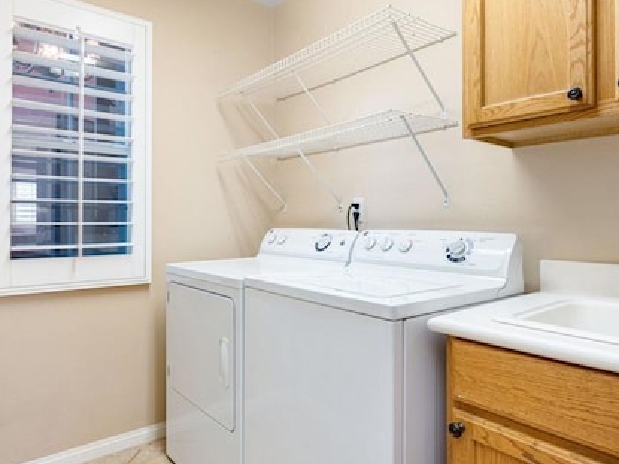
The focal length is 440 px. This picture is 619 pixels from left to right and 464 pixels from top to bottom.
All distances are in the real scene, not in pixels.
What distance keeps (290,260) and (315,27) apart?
1.34m

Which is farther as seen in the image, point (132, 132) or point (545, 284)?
point (132, 132)

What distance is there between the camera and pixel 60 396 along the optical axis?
2061 mm

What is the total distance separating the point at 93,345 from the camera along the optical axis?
2147mm

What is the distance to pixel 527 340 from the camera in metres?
0.94

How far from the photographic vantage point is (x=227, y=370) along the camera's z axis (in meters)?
1.68

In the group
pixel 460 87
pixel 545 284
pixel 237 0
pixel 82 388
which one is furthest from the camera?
pixel 237 0

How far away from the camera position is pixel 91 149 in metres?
2.08

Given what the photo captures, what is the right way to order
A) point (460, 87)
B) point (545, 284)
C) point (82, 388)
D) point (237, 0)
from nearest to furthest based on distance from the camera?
point (545, 284) → point (460, 87) → point (82, 388) → point (237, 0)

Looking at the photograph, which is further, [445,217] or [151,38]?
[151,38]

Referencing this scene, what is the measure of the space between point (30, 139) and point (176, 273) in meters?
0.87

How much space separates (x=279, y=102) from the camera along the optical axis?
2783 millimetres

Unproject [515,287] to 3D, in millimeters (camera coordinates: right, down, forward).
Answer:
(688, 184, 1481)

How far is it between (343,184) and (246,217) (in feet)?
2.30

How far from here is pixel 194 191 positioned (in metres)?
2.46

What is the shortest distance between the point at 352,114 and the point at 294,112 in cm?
52

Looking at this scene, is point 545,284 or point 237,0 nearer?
point 545,284

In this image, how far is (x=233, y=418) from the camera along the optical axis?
1.65 meters

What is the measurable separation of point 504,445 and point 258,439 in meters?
0.84

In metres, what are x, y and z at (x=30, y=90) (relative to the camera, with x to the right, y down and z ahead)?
(-1.23, -0.63, 1.93)

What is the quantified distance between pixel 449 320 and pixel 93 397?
72.7 inches

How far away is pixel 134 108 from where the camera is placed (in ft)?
7.24

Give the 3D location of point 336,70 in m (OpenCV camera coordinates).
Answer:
(0.14, -0.84, 2.29)
